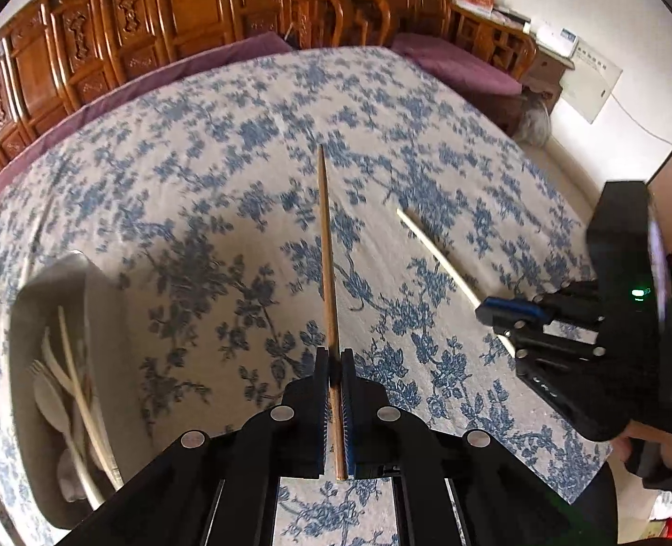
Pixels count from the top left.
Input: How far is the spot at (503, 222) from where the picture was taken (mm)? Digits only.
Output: 269
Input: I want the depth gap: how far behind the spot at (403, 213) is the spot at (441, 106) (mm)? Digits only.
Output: 122
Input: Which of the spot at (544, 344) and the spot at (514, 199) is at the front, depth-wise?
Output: spot at (544, 344)
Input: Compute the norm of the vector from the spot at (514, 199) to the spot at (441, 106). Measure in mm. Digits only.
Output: 204
